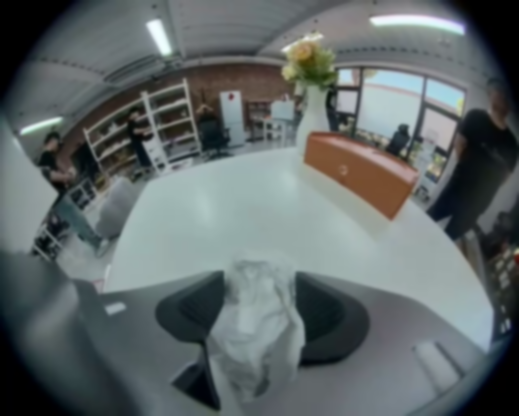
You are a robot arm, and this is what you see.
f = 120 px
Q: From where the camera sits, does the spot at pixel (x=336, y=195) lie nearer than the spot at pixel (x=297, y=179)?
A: Yep
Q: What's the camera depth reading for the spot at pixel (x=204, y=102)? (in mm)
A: Roughly 2362 mm.
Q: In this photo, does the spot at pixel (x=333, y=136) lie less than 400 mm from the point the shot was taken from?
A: Yep
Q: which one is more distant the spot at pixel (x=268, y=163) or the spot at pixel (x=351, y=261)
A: I think the spot at pixel (x=268, y=163).
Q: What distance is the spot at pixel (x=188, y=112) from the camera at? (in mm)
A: The camera is 2308 mm from the spot at pixel (x=188, y=112).
